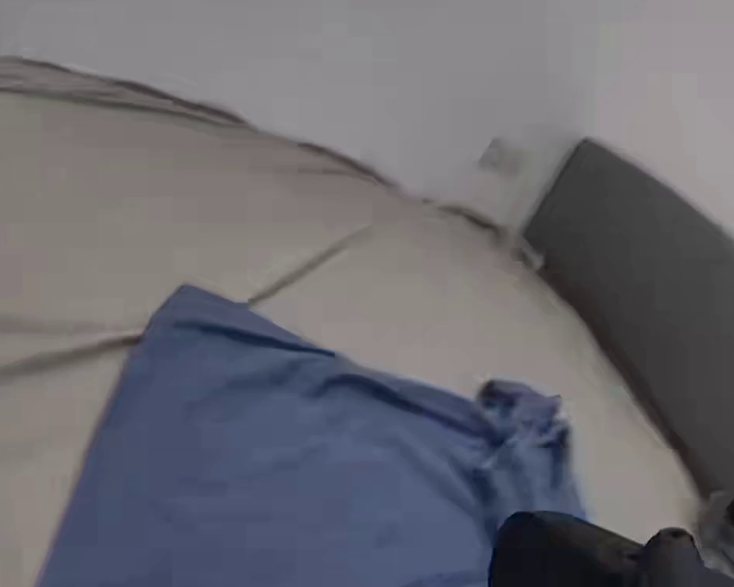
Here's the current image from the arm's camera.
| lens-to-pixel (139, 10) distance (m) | 0.950 |
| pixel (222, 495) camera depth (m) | 0.322 |
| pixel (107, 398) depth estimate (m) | 0.354 |
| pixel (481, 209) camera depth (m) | 1.637 |
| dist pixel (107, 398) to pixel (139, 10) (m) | 1.131 |
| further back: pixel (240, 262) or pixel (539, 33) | pixel (539, 33) |
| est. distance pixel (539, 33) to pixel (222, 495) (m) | 1.601 |
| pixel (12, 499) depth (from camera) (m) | 0.225 |
